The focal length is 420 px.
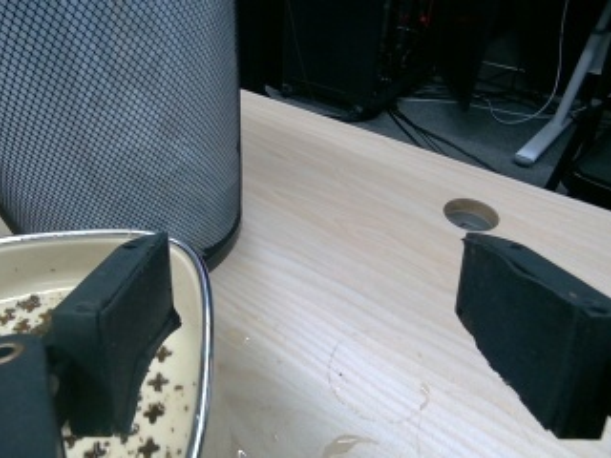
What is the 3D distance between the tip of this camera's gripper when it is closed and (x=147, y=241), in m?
0.043

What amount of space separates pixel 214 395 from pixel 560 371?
233mm

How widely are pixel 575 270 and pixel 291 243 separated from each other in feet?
0.779

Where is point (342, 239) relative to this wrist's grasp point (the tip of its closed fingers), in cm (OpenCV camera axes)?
(3.1, 0.3, 26.5)

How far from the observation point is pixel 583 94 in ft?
5.898

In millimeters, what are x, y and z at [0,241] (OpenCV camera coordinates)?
(-139, 6, 179)

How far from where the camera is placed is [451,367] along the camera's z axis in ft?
0.933

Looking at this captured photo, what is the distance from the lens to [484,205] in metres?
0.419

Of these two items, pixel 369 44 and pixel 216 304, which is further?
pixel 369 44

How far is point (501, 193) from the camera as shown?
434 mm

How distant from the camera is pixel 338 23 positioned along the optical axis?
1687 millimetres

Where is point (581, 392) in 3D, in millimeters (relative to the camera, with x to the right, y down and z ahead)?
(44, 26, 69)

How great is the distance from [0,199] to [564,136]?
79.58 inches

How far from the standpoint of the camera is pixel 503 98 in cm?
207.1

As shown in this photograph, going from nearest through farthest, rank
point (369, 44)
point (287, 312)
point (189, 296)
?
point (189, 296) → point (287, 312) → point (369, 44)

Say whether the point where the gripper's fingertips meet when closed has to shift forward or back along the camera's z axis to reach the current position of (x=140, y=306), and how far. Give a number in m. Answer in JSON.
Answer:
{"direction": "back", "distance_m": 0.036}

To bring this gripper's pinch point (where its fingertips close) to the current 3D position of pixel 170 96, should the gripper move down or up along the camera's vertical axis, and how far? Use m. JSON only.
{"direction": "up", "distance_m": 0.085}

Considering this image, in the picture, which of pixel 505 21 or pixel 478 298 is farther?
pixel 505 21

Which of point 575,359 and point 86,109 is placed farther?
point 86,109

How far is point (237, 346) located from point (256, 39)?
1.711 m

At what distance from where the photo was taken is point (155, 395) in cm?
15.5

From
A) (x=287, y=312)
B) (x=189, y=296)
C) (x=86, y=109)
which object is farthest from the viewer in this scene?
(x=287, y=312)

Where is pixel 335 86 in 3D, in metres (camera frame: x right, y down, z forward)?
(0.129, -0.638, 1.870)

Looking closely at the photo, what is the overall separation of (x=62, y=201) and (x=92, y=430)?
0.233m

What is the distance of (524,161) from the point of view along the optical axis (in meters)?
1.625

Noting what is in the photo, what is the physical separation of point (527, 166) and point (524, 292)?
1.763m

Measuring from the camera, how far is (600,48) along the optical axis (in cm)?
163.2
